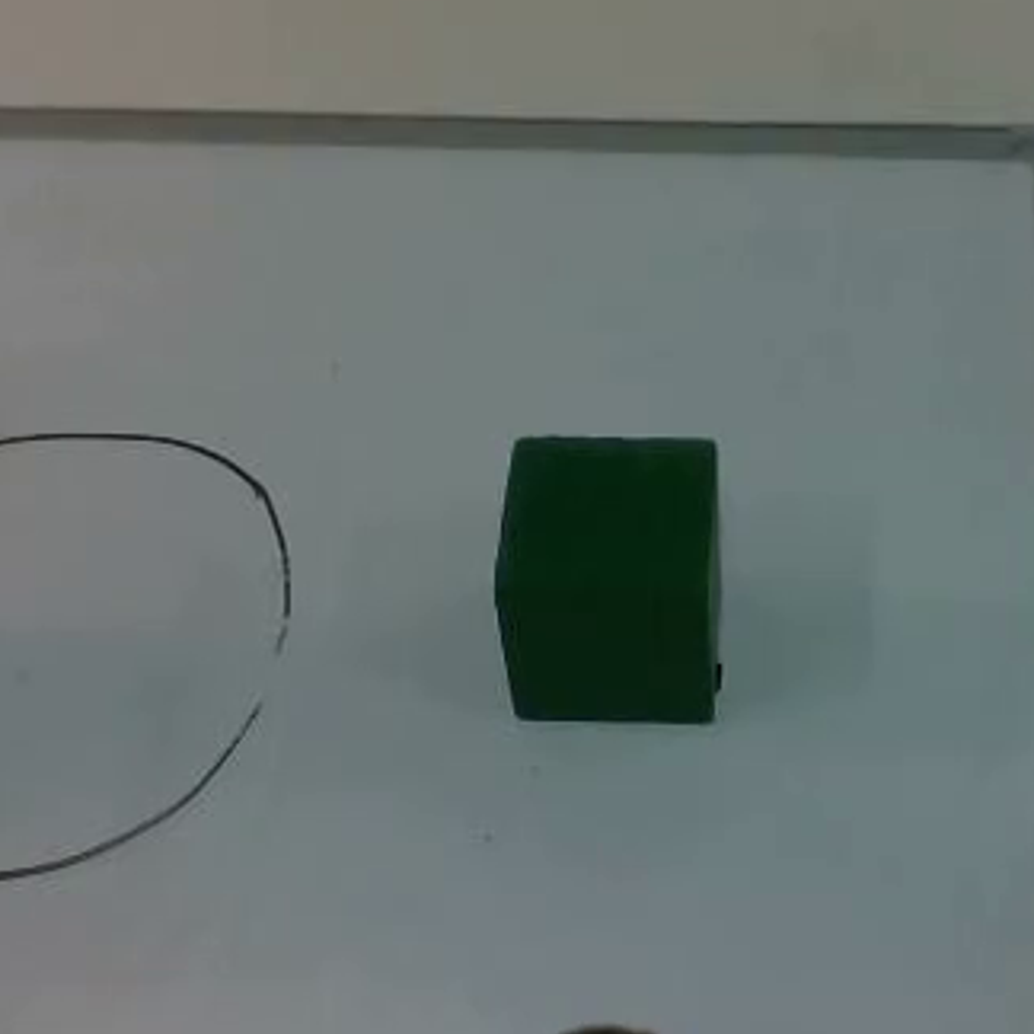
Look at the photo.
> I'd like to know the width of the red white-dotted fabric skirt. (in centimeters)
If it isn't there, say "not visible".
not visible
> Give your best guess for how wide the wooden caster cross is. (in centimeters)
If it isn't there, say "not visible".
not visible
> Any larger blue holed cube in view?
No
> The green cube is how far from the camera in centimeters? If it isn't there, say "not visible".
About 42.8 cm
